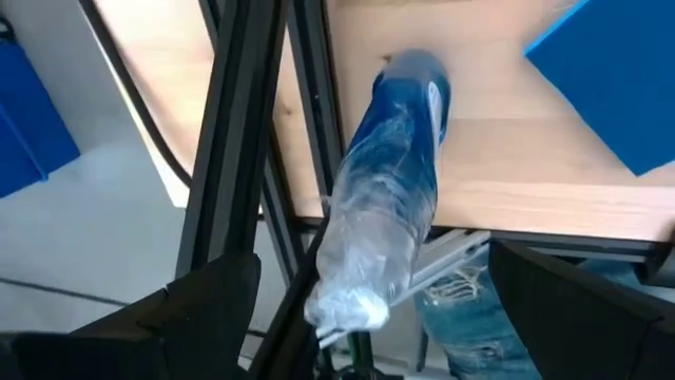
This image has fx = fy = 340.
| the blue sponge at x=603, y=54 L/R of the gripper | right |
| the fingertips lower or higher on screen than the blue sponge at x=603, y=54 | lower |
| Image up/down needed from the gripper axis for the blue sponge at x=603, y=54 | up |
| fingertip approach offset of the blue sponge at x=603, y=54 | 4 inches |
